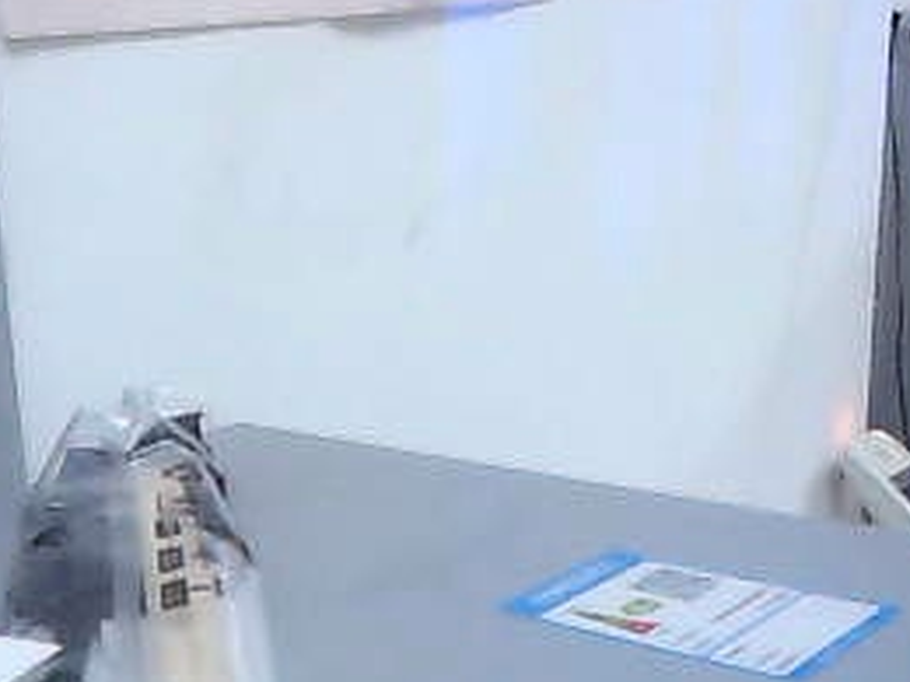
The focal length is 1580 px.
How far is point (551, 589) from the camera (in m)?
0.332
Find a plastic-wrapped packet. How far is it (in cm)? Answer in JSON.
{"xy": [124, 655], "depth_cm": 27.6}
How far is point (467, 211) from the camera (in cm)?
67.7
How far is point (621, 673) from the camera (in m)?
0.289
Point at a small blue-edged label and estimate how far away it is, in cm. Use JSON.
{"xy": [701, 617], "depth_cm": 31.5}
